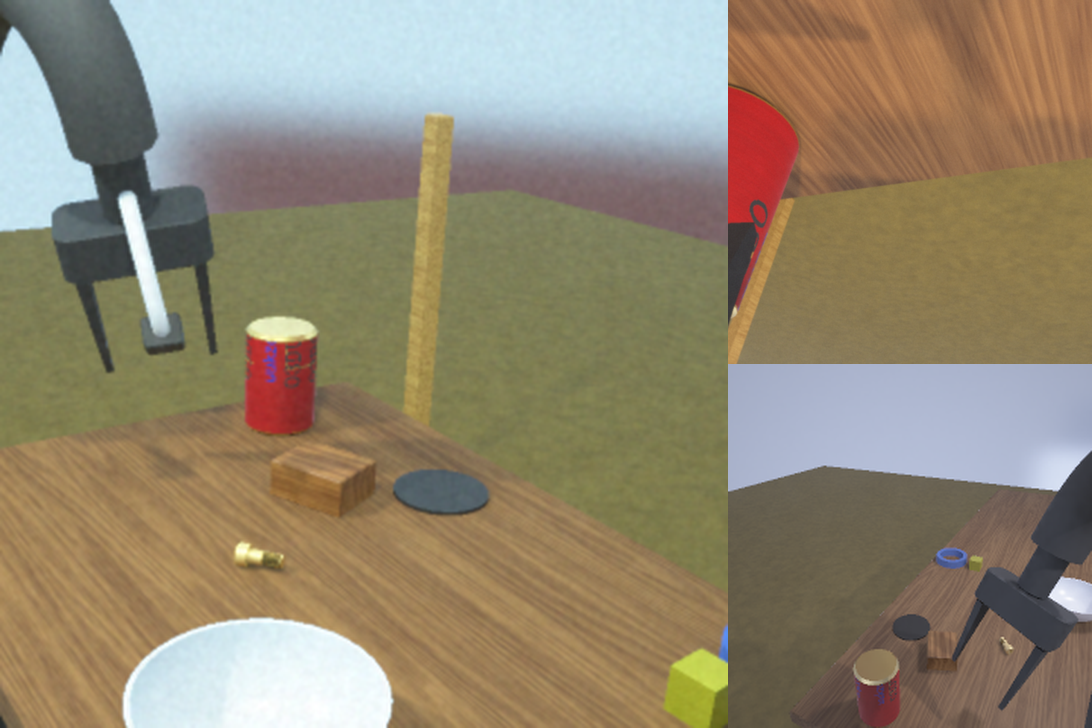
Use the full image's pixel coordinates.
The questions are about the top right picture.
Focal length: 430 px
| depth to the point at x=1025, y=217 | 1.73 m |
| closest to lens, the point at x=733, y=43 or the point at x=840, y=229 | the point at x=733, y=43 |
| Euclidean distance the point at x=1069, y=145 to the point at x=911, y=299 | 2.54 m |
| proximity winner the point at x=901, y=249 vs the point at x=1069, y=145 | the point at x=1069, y=145 |
